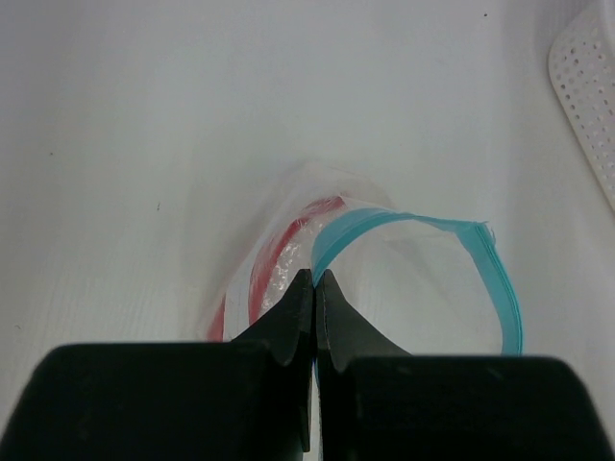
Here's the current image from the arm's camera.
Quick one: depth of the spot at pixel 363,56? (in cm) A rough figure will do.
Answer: Around 34 centimetres.
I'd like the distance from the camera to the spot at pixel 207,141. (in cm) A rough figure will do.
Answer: About 30 centimetres.
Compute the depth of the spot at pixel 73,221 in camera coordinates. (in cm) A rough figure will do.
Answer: Looks like 27 centimetres.
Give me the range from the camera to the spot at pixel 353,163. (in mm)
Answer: The depth is 329 millimetres.
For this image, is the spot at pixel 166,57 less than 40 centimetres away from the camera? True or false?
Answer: True
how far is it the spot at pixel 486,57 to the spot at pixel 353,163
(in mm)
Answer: Approximately 187 millimetres.
